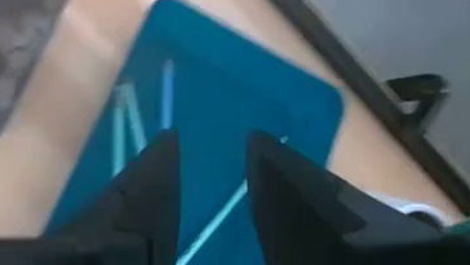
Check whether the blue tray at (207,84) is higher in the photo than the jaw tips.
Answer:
Yes.
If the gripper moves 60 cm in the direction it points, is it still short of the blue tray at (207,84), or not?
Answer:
No.
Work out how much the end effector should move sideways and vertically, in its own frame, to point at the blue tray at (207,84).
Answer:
1.7 cm to the right and 8.5 cm down.
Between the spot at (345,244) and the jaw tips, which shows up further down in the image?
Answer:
The spot at (345,244).
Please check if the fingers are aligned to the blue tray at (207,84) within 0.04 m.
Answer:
No.
